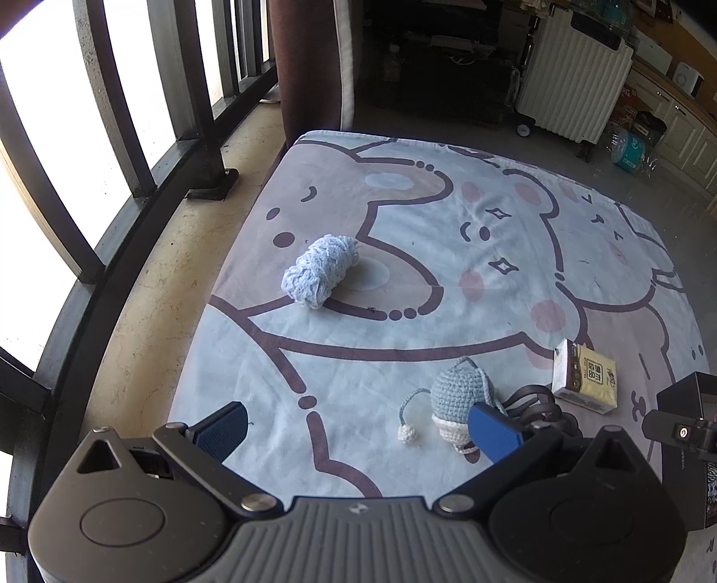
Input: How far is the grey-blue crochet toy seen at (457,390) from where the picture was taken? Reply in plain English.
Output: Approximately 23.0 centimeters.
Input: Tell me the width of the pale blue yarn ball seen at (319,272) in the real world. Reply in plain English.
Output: It's about 4.3 centimeters across.
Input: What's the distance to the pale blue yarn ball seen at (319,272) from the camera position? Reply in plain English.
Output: 29.1 centimeters or so.
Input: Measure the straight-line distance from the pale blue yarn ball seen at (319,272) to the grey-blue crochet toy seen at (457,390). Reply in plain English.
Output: Looks like 15.4 centimeters.
